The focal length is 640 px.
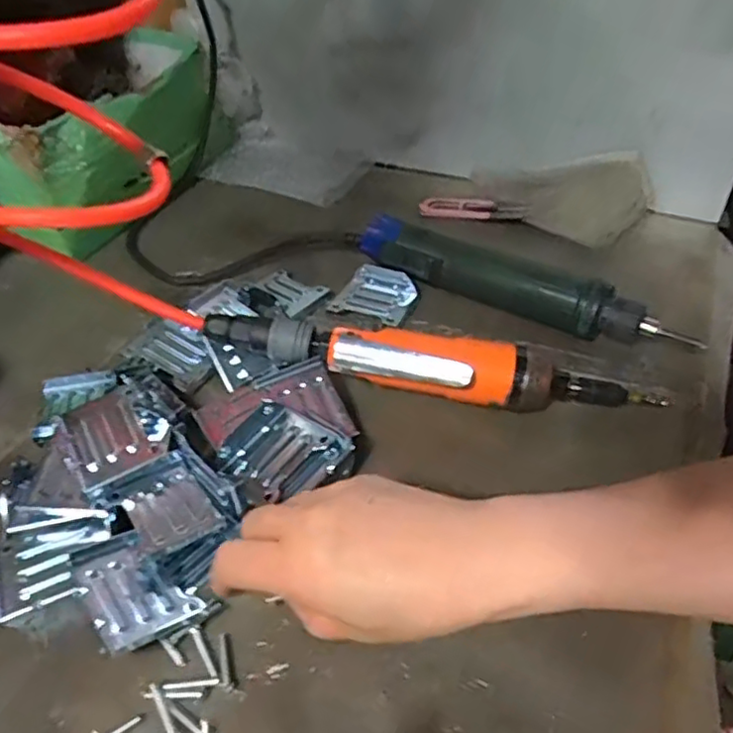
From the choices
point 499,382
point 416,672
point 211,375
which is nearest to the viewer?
point 416,672

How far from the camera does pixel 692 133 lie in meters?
0.522

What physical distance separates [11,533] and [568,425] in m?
0.324

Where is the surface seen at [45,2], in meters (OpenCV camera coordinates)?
(-0.324, -0.367, 0.650)

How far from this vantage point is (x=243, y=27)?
642 mm

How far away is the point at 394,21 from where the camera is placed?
578 millimetres

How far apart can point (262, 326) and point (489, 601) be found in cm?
23.1

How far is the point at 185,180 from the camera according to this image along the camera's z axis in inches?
25.78

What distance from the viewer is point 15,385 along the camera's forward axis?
0.456 metres

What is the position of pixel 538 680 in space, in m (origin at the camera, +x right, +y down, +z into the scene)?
(0.078, 0.142, 0.292)

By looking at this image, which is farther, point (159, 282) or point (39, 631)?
point (159, 282)

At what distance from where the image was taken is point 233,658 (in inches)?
12.03

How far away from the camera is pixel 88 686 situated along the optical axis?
0.300 m

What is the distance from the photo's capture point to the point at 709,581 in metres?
0.265

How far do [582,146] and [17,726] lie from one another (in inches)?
23.46

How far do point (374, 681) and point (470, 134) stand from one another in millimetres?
519

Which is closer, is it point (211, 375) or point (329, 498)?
point (329, 498)

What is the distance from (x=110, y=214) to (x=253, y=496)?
0.543 ft

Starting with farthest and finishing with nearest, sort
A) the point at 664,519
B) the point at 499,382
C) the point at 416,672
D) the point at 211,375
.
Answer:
the point at 211,375 → the point at 499,382 → the point at 416,672 → the point at 664,519

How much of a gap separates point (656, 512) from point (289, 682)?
17.9cm

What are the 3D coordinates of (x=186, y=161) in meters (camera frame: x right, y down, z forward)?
(-0.178, -0.203, 0.640)

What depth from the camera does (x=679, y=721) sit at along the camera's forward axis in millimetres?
281

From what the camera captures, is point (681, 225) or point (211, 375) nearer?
point (211, 375)
